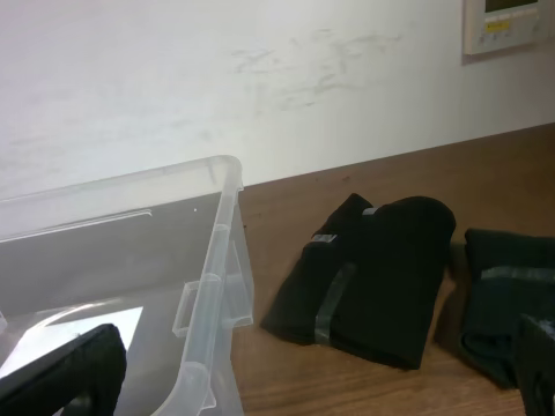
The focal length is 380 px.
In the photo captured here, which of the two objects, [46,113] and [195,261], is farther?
[46,113]

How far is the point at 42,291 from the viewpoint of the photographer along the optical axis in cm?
42.0

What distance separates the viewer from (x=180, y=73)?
1.817 ft

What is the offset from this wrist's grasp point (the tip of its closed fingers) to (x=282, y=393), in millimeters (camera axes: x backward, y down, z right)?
(-187, 105, -2)

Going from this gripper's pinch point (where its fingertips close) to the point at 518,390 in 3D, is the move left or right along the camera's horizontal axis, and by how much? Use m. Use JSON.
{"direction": "right", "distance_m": 0.048}

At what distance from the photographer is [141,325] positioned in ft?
1.237

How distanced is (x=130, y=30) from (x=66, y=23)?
0.081 meters

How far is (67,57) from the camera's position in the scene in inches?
21.11

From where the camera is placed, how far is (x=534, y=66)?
0.574 metres

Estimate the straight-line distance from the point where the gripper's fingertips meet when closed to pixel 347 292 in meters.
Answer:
0.219

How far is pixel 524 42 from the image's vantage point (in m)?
0.551

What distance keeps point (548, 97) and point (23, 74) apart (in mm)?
813

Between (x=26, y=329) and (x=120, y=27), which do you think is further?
(x=120, y=27)

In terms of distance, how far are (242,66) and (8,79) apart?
1.066 ft

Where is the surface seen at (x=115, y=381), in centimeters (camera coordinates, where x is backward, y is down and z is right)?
(-8.8, 4.0, -3.7)

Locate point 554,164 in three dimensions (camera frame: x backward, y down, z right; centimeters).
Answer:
(-49.7, -6.1, 38.9)

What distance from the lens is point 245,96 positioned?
573 mm

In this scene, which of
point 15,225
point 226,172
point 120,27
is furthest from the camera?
point 120,27

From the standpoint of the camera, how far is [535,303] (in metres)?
0.258

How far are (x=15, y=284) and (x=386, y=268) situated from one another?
0.384m

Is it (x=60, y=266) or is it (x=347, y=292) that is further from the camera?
(x=60, y=266)

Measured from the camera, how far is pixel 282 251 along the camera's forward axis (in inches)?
17.55

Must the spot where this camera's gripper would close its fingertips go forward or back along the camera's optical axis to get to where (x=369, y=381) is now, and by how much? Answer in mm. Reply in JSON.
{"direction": "forward", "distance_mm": 179}

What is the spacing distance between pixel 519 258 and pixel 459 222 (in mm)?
124

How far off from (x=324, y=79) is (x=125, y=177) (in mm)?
342

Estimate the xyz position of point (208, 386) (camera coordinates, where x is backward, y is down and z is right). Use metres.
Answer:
(-0.144, 0.068, -0.026)

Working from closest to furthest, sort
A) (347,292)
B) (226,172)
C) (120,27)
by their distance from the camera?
(347,292) < (226,172) < (120,27)
